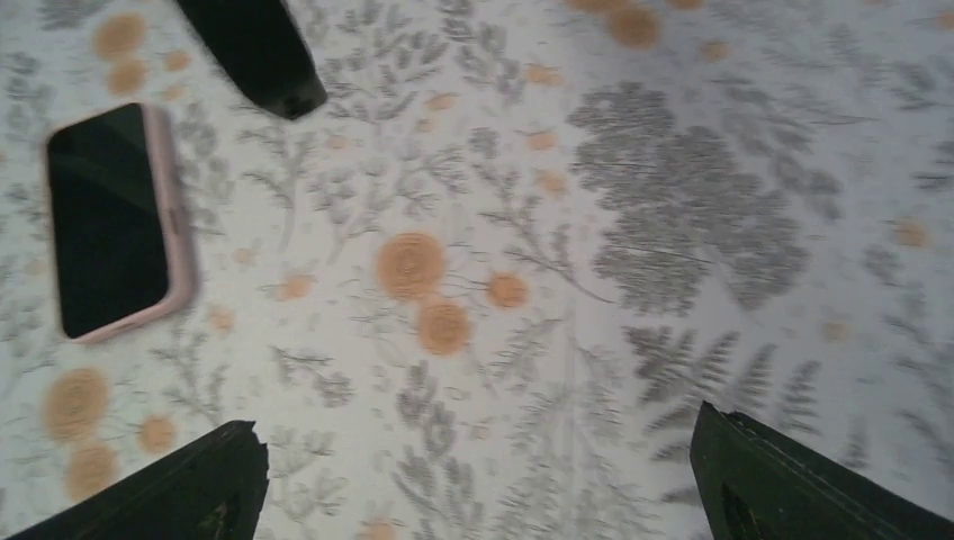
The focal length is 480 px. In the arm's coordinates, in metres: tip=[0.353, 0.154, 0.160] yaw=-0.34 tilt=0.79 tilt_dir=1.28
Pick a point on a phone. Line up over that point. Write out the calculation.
Phone: at (117, 208)
Going straight down, the gripper lands at: (509, 446)
Offset right in the image: about -0.233 m
Offset up in the image: about 0.135 m
Image right, in the arm's axes = (cos(yaw), sin(yaw)) = (cos(-0.34), sin(-0.34)) = (0.943, -0.333)
Image up, in the arm's axes = (-sin(yaw), cos(yaw)) = (0.333, 0.943)
Move = offset right * image right + offset up * image up = -0.233 * (0.943, -0.333) + 0.135 * (0.333, 0.943) = (-0.175, 0.205) m
Goal = tip + move = (0.353, 0.154) + (-0.175, 0.205) = (0.178, 0.359) m
Length of the move = sqrt((-0.175)^2 + 0.205^2) = 0.270 m
Already lined up (within 0.02 m)? 0.270 >= 0.02, so no
